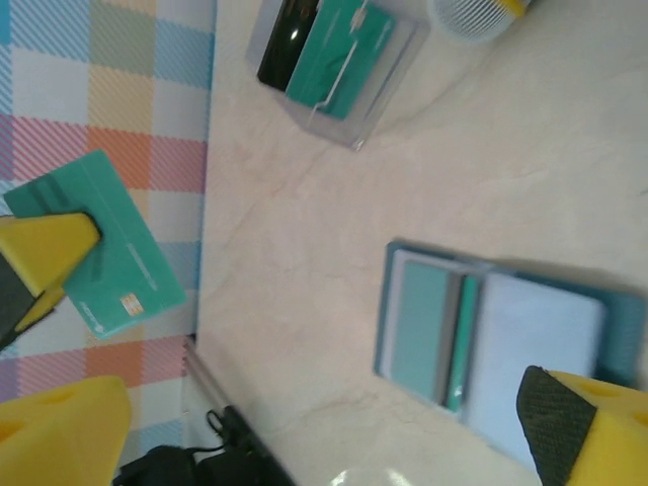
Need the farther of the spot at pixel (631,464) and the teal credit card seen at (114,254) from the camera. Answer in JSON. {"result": "teal credit card seen at (114,254)"}
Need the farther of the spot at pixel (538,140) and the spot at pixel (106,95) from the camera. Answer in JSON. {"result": "spot at pixel (106,95)"}
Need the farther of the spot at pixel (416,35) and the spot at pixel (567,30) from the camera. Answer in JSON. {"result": "spot at pixel (416,35)"}
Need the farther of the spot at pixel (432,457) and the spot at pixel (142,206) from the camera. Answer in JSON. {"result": "spot at pixel (142,206)"}
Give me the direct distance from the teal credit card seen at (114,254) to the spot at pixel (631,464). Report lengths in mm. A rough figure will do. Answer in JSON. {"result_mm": 204}
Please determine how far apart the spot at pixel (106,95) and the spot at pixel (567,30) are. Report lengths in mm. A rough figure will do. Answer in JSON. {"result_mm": 594}
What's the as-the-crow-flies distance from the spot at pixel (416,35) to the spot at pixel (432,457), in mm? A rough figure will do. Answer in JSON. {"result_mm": 291}
